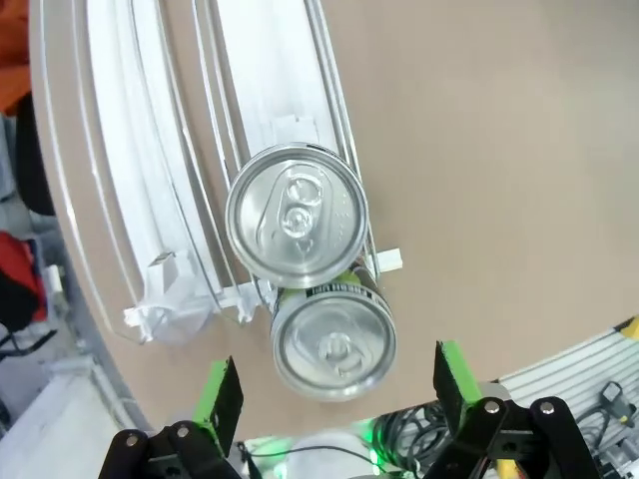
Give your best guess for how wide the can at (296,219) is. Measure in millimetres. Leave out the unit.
54
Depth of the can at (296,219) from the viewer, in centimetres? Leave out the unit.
13.4
